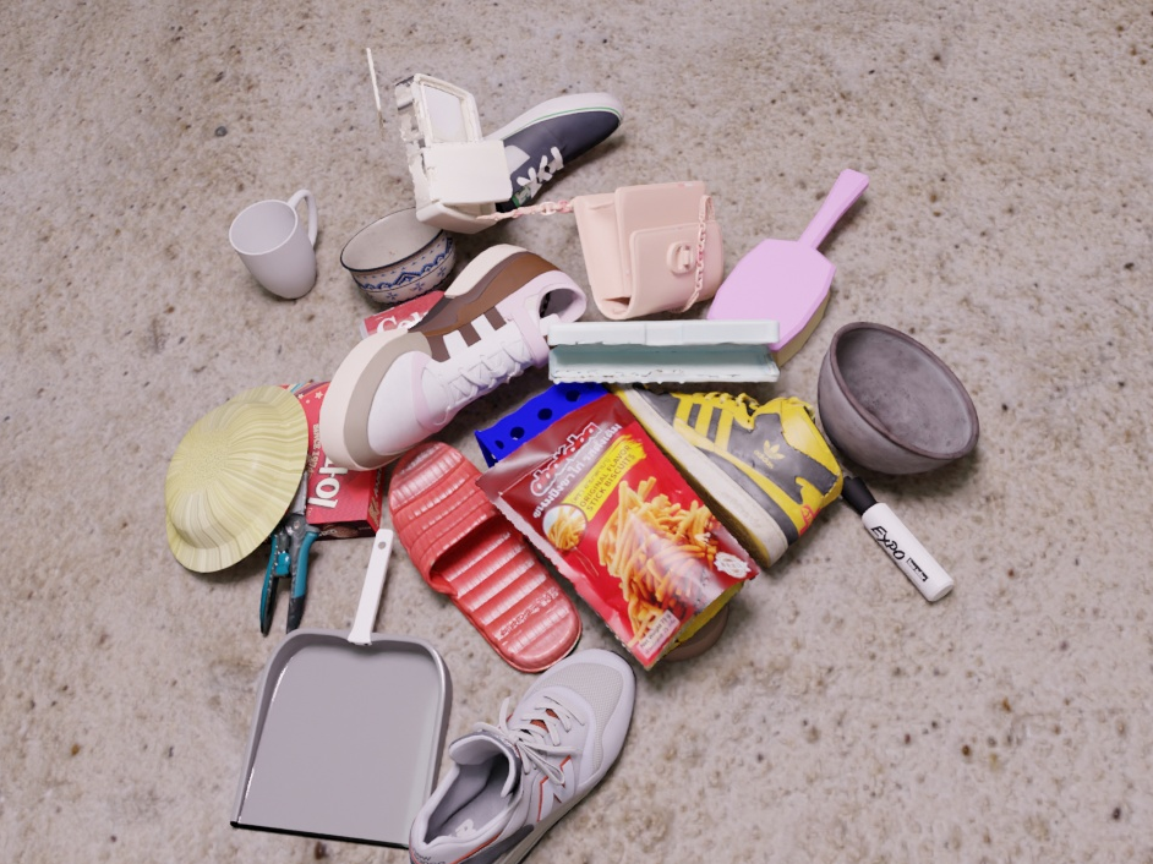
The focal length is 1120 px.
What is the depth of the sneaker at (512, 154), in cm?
117.3
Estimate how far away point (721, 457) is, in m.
0.93
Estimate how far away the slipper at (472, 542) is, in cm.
96.8
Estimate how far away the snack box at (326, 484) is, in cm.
105.4
